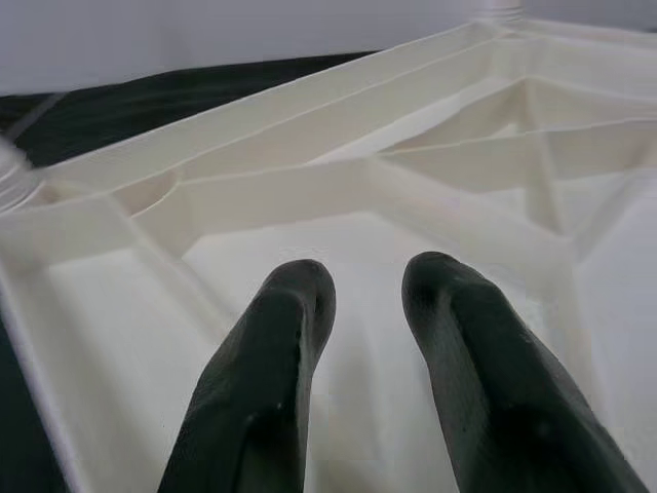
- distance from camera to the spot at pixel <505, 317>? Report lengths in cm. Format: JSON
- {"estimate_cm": 6.8}
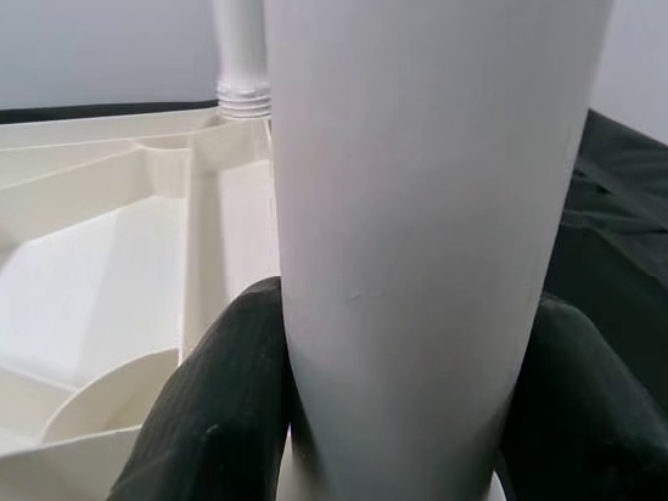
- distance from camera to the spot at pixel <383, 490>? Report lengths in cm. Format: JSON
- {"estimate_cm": 6.8}
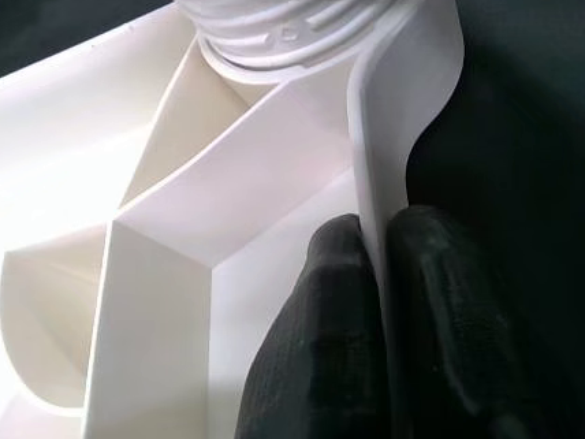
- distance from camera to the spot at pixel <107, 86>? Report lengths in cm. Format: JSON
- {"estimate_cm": 16.2}
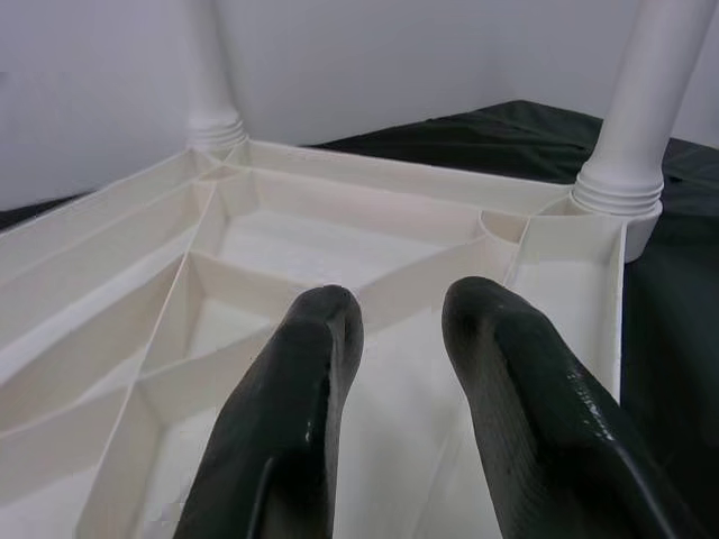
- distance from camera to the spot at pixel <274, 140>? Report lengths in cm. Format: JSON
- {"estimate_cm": 45.6}
